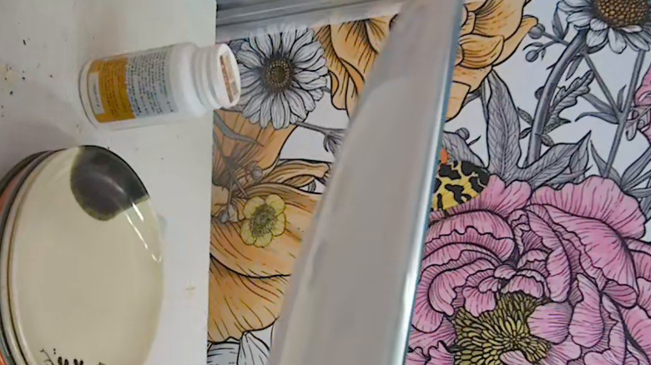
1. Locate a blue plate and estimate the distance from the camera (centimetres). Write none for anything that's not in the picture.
none
2. Give a pixel on the cream floral plate, and its distance along the optical axis in centimetres. Write none for anything that's not in the picture.
[82, 281], 35.8 cm
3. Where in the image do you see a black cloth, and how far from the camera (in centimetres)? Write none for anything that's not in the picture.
none
4. Estimate how far from the lens the white pill bottle is. Write none for anything that's not in the picture.
38.2 cm
